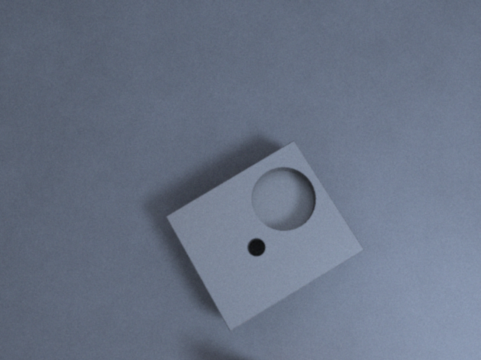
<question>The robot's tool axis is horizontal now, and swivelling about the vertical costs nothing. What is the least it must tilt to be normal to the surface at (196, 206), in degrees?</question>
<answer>around 90°</answer>
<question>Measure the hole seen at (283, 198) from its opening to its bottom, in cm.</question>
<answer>around 1.2 cm</answer>
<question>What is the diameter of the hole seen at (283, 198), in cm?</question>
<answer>around 3.7 cm</answer>
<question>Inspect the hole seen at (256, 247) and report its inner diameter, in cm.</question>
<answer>around 1.0 cm</answer>
